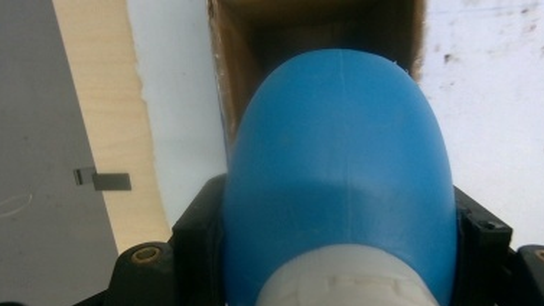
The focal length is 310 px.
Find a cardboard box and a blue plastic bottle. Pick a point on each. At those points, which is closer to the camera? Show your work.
Cardboard box: at (387, 32), depth: about 18.4 cm
Blue plastic bottle: at (341, 181), depth: about 7.0 cm
Comparison: 7.0 < 18.4
Answer: blue plastic bottle
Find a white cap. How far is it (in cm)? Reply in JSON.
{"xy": [345, 298], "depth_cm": 5.5}
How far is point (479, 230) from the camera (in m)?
0.074
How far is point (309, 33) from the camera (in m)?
0.292
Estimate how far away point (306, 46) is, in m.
0.297
